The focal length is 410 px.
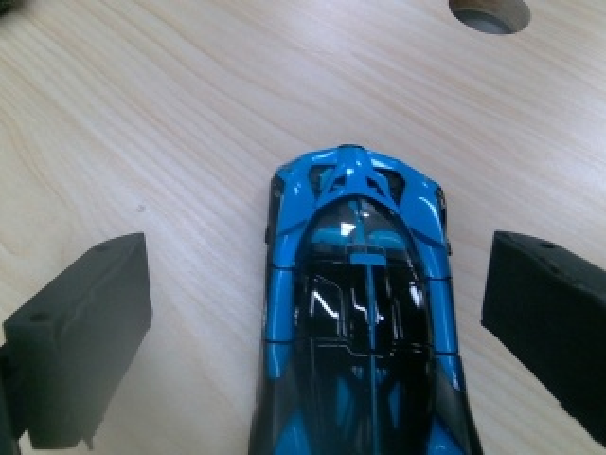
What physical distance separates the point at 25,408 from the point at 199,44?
0.210 m

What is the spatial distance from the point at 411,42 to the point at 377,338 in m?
0.184

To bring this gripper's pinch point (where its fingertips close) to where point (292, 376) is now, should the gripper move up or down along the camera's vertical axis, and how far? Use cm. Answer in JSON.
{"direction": "down", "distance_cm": 3.7}

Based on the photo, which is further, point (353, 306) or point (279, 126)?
point (279, 126)

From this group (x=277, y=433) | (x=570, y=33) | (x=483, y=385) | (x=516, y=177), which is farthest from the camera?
(x=570, y=33)

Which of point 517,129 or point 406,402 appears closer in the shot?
point 406,402

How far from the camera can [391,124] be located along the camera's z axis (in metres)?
0.207

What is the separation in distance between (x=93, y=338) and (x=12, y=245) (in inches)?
4.88

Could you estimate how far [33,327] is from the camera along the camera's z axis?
0.059 metres

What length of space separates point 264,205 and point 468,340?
0.319ft

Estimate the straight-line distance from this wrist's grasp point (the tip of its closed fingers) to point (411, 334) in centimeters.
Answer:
4.2

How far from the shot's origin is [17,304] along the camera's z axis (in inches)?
5.93

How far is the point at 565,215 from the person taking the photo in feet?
0.621

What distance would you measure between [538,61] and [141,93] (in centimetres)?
21.8

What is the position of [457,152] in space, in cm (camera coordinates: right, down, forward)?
(7.4, -3.6, 20.2)

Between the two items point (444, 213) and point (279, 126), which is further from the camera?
point (279, 126)

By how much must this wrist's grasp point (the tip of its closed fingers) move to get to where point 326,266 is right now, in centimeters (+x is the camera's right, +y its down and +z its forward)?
(0.5, 0.6, 2.3)

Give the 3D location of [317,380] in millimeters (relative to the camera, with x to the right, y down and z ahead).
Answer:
(4, 44, 118)

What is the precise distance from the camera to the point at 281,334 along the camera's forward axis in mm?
129

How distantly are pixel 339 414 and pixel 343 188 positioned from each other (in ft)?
0.262

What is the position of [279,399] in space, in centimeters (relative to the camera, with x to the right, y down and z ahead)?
(-0.7, 4.9, 11.7)

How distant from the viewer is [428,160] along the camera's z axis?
199 mm

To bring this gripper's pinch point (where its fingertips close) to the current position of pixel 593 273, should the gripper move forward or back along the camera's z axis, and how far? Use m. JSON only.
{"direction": "back", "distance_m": 0.033}

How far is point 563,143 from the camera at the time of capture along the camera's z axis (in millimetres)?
209

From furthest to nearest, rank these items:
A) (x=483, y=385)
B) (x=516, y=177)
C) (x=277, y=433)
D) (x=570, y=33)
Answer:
(x=570, y=33) → (x=516, y=177) → (x=483, y=385) → (x=277, y=433)

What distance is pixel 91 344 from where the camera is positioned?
70 millimetres

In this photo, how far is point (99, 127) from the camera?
194 millimetres
